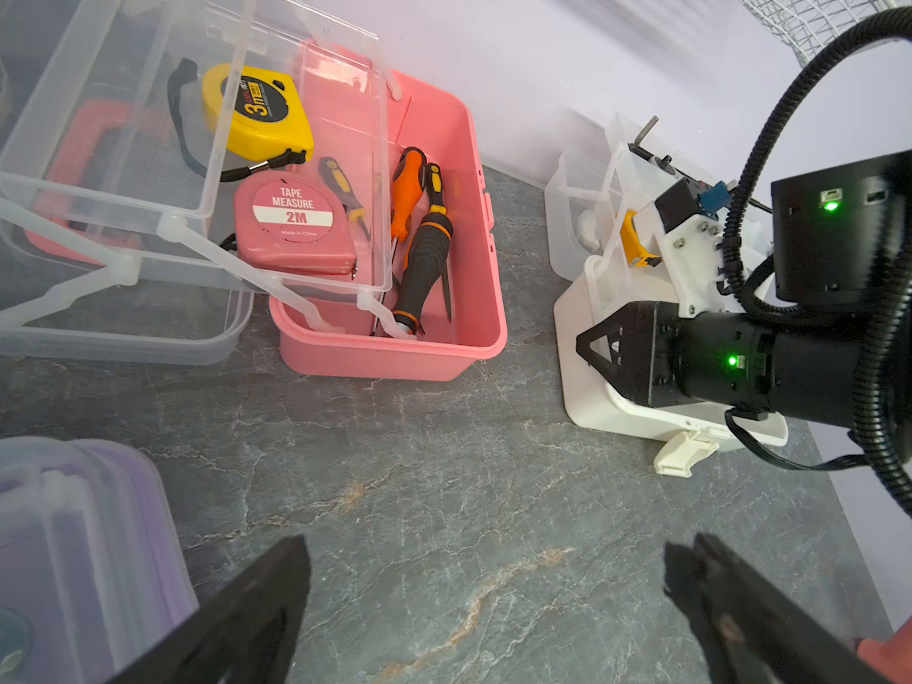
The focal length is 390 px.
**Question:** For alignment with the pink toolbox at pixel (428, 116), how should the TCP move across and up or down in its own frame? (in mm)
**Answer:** Move the gripper 61 mm left and 100 mm up.

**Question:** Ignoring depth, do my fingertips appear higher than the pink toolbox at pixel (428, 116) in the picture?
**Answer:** No.

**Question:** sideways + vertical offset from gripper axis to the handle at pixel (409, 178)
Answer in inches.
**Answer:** To center the handle at pixel (409, 178) on the tool axis, the gripper moves 3.0 in left and 2.0 in up.

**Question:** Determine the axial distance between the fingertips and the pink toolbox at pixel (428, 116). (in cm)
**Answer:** Looks like 38.6 cm.

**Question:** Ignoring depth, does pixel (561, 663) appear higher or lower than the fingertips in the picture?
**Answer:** Pixel (561, 663) is lower in the picture.

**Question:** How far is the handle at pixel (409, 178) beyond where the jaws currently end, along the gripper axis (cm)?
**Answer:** That'd be 33.3 cm.

